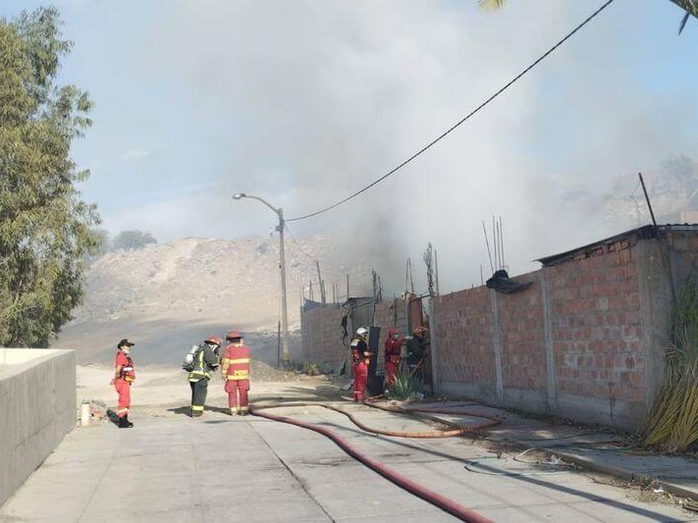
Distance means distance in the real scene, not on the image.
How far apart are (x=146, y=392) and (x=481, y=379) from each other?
12152mm

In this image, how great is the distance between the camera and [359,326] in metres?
26.4

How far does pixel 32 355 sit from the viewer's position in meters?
16.4

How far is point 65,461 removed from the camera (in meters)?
11.0

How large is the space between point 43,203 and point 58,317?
330cm

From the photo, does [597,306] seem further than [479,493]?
Yes

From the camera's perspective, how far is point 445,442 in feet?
37.9

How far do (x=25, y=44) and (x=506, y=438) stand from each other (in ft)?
58.8

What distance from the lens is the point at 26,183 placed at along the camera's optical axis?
2173cm

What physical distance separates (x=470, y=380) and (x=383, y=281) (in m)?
43.3

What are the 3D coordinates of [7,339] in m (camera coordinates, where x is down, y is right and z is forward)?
(2.02, -8.80, 22.06)

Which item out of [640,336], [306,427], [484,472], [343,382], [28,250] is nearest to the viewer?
[484,472]

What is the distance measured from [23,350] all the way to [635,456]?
1203 centimetres

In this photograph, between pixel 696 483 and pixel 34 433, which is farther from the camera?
pixel 34 433

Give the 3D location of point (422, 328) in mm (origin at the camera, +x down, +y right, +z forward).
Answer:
(1528, 1687, 19428)

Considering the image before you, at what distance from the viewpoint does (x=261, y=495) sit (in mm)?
8117

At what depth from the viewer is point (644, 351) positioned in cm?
1034

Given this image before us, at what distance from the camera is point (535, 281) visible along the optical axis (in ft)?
44.8

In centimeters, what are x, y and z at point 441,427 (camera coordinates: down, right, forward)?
(259, 144, 1322)

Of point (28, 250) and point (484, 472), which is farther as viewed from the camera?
point (28, 250)

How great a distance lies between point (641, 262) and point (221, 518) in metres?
6.09

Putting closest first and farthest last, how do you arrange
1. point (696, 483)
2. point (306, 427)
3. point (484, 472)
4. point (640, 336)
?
point (696, 483) → point (484, 472) → point (640, 336) → point (306, 427)

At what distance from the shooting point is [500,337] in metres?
15.1
